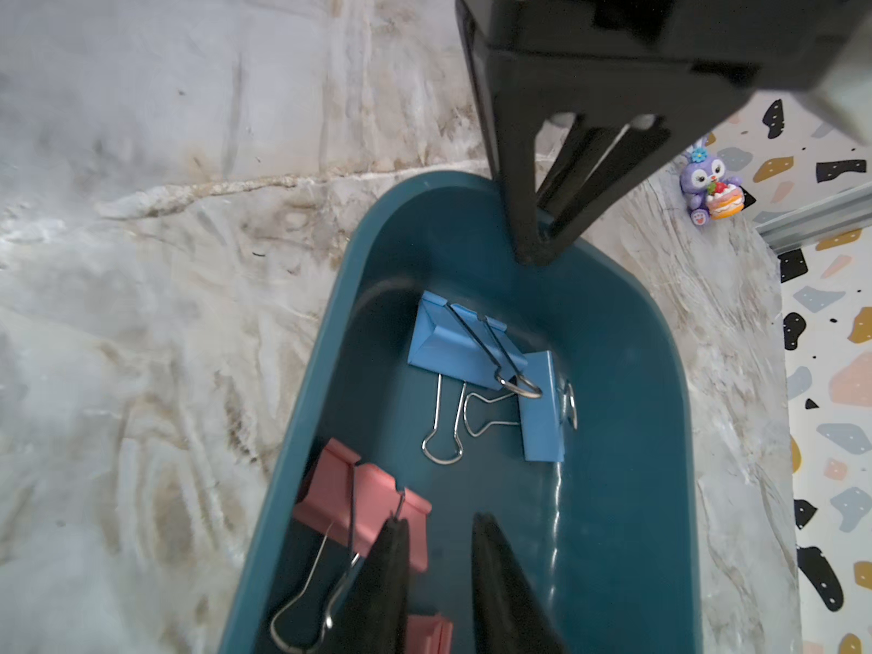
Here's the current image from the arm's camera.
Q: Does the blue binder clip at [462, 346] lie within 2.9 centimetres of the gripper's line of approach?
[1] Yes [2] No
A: [1]
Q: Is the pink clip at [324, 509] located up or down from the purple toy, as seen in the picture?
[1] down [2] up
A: [1]
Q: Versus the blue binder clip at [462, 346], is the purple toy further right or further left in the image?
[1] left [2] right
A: [2]
